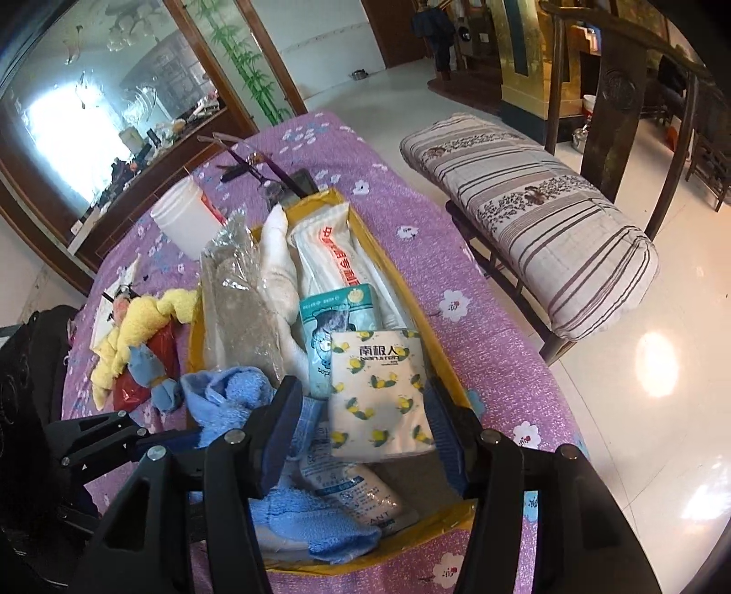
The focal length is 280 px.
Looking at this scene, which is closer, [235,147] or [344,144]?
[344,144]

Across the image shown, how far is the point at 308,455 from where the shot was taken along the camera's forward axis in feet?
0.480

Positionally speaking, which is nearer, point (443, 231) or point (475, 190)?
point (443, 231)

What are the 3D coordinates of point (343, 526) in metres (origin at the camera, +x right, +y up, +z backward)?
(-0.010, -0.112, -0.113)

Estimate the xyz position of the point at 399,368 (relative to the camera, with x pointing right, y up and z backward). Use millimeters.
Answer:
(20, -30, -143)

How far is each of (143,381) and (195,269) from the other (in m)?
0.189

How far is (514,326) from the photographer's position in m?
0.177

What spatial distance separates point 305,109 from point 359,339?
4.223ft

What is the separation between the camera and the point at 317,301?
0.196 metres

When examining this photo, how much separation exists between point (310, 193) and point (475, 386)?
0.297 metres

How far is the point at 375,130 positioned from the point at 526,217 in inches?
81.80

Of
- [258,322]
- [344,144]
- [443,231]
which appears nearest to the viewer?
[258,322]

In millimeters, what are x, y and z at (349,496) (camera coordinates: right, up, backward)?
(-7, -100, -127)

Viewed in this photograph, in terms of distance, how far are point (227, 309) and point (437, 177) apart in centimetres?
52.5

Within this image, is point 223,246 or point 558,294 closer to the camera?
point 223,246

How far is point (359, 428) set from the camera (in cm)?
12.9

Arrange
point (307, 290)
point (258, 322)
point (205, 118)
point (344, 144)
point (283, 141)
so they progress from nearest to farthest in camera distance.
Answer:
point (258, 322)
point (307, 290)
point (344, 144)
point (283, 141)
point (205, 118)

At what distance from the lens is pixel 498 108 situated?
5.281ft

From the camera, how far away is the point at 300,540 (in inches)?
4.36

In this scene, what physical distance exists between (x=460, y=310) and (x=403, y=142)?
714mm

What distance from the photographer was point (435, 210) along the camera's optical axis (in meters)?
0.266

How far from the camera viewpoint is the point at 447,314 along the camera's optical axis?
194 millimetres

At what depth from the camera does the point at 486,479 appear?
60 mm
